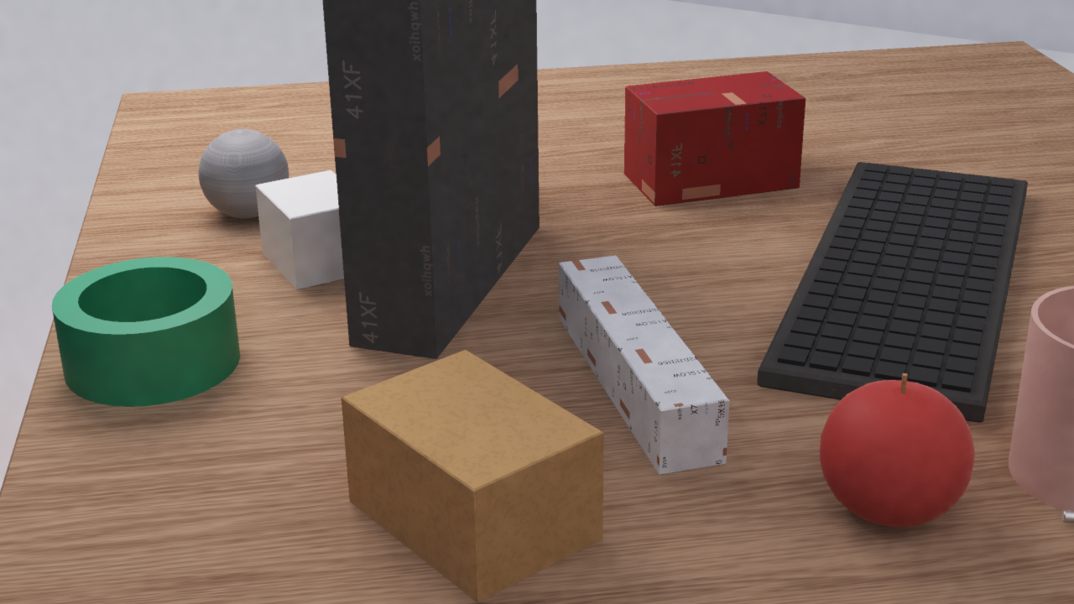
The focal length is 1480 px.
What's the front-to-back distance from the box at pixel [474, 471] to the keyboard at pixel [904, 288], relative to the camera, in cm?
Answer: 27.5 cm more distance.
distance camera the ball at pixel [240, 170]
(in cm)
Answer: Roughly 107.6 cm.
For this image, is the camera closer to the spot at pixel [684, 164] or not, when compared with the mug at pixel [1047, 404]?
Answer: no
